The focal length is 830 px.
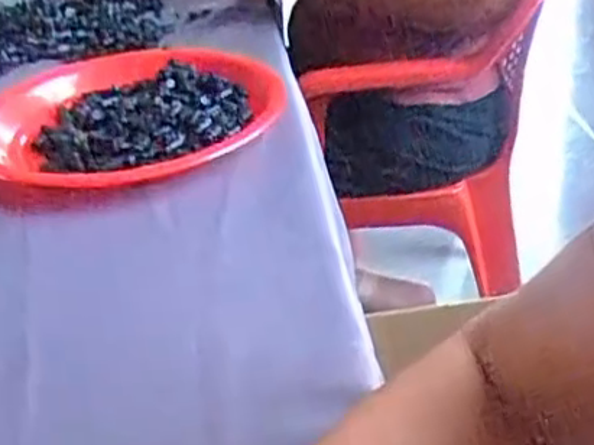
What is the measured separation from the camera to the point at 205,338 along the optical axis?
0.680m

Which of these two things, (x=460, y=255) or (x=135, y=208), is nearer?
(x=135, y=208)

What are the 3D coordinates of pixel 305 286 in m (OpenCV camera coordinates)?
(0.007, 0.052, 0.671)

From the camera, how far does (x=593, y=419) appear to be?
353 mm

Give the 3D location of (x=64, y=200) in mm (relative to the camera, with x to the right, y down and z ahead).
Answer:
(-171, -16, 616)

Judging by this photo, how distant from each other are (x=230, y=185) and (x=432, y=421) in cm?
33.0

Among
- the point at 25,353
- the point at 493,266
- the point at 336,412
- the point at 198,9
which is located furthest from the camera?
the point at 493,266

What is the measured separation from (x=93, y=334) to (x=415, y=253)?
843 mm

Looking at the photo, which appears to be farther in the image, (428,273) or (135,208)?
(428,273)

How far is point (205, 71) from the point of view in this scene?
2.510 feet

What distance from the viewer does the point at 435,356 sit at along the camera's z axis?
0.342 m

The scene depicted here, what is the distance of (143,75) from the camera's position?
78.4 centimetres

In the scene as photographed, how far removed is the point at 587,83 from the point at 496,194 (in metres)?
1.321

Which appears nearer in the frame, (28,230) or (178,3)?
(28,230)

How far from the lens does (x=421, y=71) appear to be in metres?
0.883

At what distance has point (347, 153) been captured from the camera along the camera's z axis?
3.116 feet

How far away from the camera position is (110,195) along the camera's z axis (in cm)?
61.7

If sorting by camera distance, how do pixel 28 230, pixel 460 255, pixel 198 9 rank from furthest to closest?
pixel 460 255 → pixel 198 9 → pixel 28 230

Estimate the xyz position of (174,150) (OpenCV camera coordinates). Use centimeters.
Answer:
(-9.7, -5.7, 66.0)

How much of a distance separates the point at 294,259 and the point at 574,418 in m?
0.327

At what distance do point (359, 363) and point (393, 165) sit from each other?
1.070 feet

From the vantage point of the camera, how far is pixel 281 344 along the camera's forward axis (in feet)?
2.304

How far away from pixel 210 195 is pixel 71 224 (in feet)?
0.333
